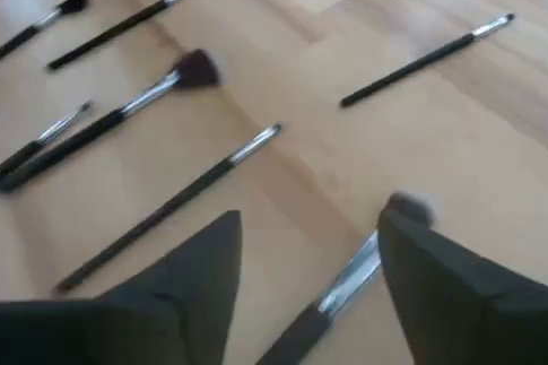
Because of the makeup brush at (74,5), which side of the frame is the safe lane, left or right?
Answer:
Right
Sweeping a vertical line from the image's left edge toward its right, would it reach the silver ferrule at (252,146) before the makeup brush at (74,5)?
Answer:
No
To increase the gap between the handle at (74,144) and the silver ferrule at (252,146) by moving only the handle at (74,144), do I sweep it left or right in the image?
Answer:
Left
Suppose the makeup brush at (74,5) and the silver ferrule at (252,146) traded spots. Would the makeup brush at (74,5) then be farther from the camera than the silver ferrule at (252,146)?
Answer:
No
